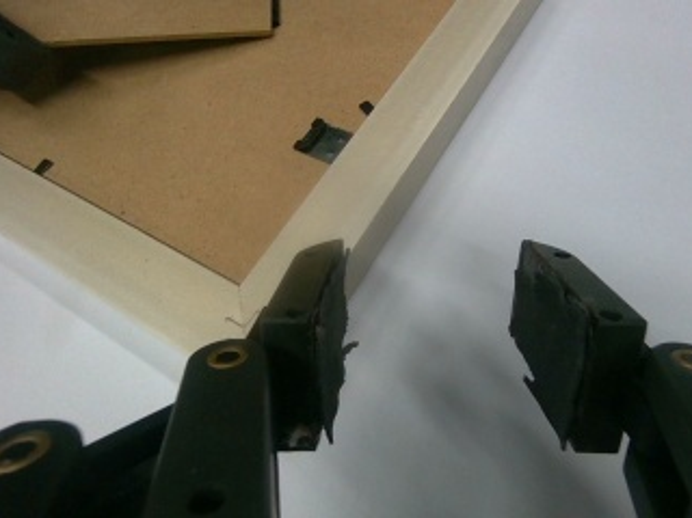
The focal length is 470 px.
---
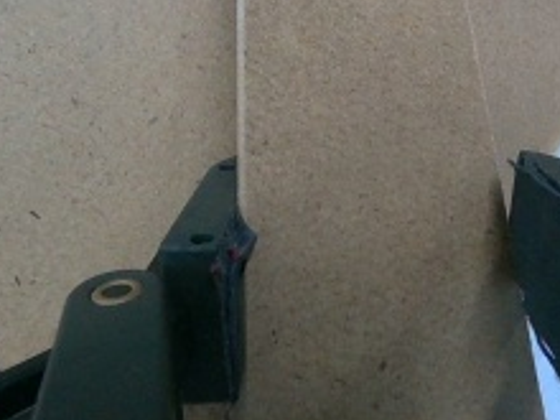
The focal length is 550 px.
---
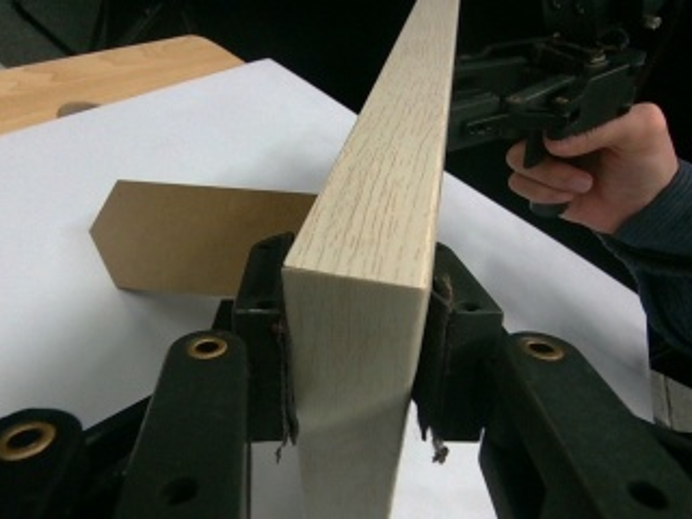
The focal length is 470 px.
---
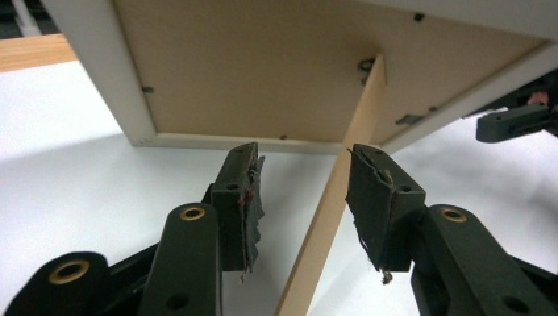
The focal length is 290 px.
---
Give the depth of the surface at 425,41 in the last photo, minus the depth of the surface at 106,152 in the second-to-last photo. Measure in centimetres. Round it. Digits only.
-19
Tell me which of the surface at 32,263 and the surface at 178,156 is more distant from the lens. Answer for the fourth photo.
surface at 178,156
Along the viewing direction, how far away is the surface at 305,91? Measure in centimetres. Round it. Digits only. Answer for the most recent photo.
18
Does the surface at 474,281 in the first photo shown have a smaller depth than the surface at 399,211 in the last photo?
Nope.
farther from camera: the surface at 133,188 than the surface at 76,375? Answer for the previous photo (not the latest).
Yep.
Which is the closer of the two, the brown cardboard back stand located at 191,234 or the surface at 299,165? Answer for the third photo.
brown cardboard back stand located at 191,234
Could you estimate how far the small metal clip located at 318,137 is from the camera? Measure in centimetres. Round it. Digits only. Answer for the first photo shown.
17
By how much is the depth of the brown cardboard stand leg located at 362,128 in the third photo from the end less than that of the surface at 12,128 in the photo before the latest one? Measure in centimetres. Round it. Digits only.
25
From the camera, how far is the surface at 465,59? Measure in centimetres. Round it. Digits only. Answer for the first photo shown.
16
